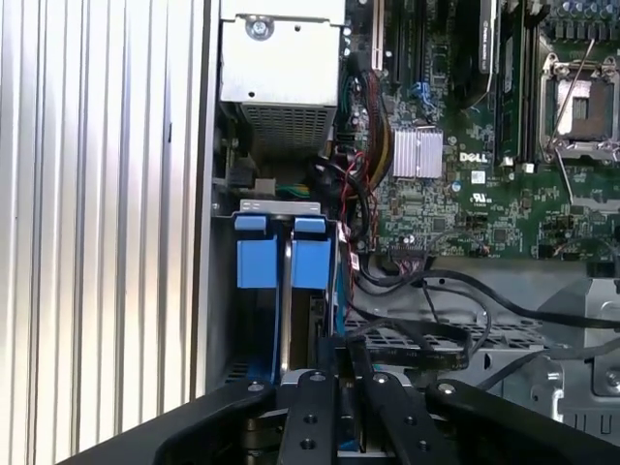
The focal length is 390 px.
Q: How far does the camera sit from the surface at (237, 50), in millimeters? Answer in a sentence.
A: The distance from the camera to the surface at (237, 50) is 200 mm.
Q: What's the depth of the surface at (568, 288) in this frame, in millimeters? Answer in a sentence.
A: The z-distance from the camera to the surface at (568, 288) is 295 mm.
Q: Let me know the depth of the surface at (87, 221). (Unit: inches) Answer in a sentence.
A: Measured from the camera, the surface at (87, 221) is 14 in away.
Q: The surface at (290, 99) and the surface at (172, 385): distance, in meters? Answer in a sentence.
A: A straight line from the surface at (290, 99) to the surface at (172, 385) would be 0.29 m long.
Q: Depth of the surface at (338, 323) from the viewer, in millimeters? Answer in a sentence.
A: From the lens, the surface at (338, 323) is about 268 mm away.
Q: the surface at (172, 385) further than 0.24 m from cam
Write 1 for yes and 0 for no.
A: 1
